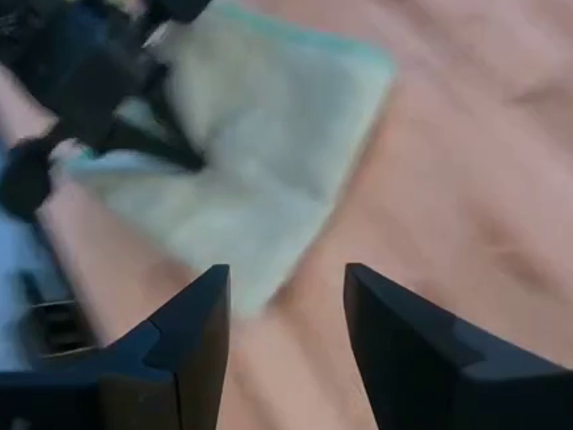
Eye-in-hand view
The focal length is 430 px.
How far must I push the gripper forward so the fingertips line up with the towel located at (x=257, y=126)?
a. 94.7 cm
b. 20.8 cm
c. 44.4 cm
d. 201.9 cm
b

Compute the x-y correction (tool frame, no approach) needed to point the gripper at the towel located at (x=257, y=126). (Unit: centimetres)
left 0.6 cm, then up 0.3 cm

